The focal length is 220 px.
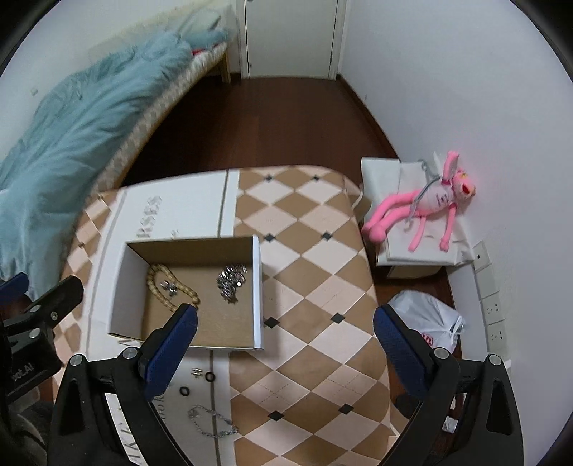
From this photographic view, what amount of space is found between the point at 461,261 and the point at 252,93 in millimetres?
1814

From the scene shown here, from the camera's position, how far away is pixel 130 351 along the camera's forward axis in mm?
61

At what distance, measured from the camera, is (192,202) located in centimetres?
35.1

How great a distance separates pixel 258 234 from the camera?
32.3 centimetres

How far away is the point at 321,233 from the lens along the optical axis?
32.6 cm

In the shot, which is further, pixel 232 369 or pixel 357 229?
pixel 357 229

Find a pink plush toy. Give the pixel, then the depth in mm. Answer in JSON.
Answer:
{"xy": [426, 204], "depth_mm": 619}

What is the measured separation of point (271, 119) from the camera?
1.28 m

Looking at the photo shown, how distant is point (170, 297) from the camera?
10.61 inches

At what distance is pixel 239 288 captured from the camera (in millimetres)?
280

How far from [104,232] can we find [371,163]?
0.86m

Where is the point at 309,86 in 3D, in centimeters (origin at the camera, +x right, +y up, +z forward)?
(21.5, 139.8, 160.6)

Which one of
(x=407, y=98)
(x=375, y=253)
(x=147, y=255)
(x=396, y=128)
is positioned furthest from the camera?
(x=396, y=128)

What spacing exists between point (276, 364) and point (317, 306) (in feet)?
0.30

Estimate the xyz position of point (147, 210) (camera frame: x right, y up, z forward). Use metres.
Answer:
(-0.252, 0.061, 0.343)

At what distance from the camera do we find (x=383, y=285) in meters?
0.74

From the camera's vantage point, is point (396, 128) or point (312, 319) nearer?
point (312, 319)

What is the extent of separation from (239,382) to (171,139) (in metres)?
1.45
